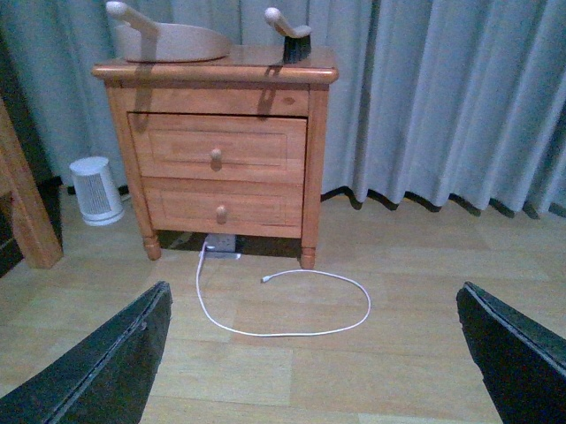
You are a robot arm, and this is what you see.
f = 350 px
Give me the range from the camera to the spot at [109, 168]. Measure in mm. 1065
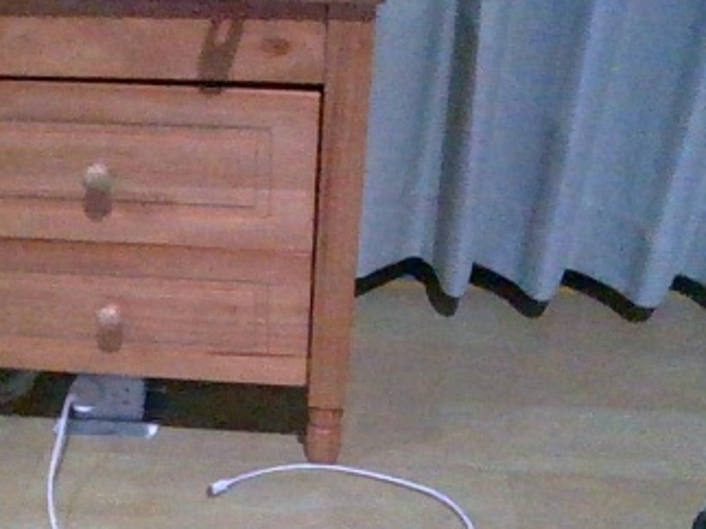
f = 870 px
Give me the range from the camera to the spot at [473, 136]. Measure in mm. 1058
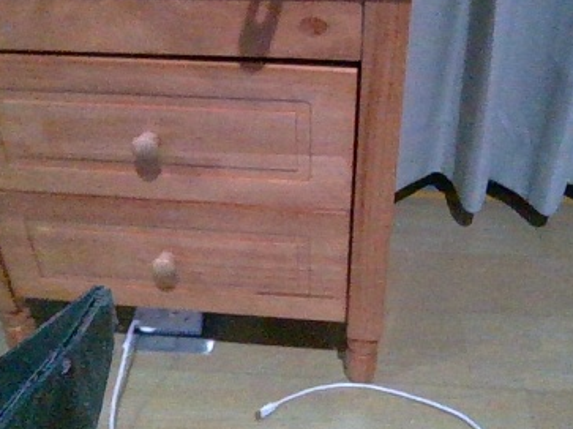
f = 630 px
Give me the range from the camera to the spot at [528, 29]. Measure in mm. 857
